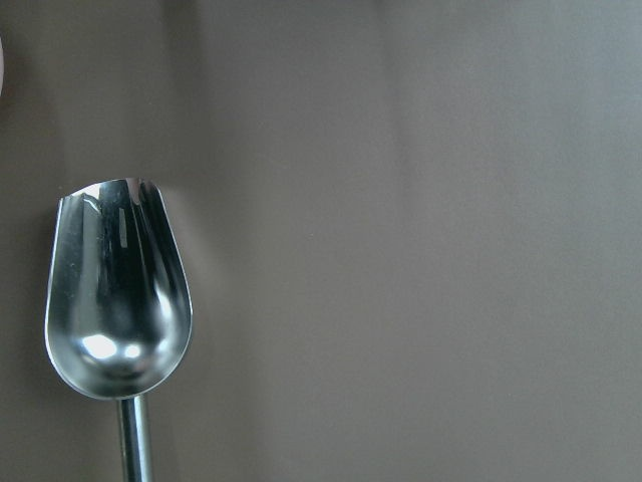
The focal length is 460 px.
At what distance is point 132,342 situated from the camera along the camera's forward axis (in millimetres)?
314

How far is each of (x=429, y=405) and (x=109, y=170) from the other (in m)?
0.288

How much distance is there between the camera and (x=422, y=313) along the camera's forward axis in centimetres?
33.8

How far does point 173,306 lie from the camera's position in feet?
1.034

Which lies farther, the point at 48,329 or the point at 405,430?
the point at 405,430

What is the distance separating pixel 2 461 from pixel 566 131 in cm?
47.9

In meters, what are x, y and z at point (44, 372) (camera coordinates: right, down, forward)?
(-0.204, 0.098, 0.340)

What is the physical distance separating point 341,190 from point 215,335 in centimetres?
14.1

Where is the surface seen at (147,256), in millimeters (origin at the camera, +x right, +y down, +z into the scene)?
(-119, 12, 318)

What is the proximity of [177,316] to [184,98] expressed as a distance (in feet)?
0.501

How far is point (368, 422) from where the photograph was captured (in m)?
0.343

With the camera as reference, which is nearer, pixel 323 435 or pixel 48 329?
pixel 48 329

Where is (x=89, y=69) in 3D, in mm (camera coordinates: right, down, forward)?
(-165, -120, 328)

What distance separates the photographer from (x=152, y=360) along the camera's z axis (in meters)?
0.313

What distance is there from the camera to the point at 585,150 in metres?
0.330

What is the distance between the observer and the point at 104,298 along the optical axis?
31.2 cm

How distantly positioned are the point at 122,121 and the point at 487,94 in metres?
0.259

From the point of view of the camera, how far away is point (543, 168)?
0.331 m

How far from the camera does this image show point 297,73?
0.328 m

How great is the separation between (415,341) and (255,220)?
0.147 metres
